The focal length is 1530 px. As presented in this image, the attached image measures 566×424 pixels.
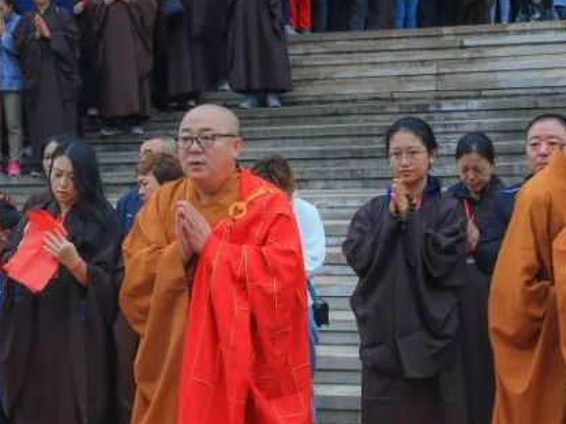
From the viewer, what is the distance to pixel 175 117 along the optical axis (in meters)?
12.8

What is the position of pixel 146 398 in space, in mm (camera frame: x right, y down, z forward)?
(-502, 688, 5612)

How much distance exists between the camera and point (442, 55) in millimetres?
13122

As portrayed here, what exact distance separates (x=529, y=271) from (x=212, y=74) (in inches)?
317

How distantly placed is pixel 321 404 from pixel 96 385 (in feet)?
6.94

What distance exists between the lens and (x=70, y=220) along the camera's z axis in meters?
6.88

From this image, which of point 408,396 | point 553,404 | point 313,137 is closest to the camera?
point 553,404

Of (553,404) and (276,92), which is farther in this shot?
(276,92)

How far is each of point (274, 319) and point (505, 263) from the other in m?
0.82

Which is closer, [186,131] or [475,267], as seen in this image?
[186,131]

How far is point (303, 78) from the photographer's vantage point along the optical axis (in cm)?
1337

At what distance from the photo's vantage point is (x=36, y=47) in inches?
456

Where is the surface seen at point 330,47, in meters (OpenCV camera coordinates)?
(0.43, -1.48, 13.67)

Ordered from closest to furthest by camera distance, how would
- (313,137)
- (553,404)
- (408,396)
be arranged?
(553,404) → (408,396) → (313,137)

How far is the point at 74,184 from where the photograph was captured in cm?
680

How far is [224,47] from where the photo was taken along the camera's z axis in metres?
12.9

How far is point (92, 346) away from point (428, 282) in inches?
60.3

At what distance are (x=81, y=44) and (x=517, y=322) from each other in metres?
7.55

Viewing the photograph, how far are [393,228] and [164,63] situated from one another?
265 inches

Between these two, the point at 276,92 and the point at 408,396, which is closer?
the point at 408,396

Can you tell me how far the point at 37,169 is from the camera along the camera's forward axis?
39.0 feet

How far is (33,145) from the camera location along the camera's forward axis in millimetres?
11673

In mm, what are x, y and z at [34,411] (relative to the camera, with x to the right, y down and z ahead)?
(-1128, 905, 6928)
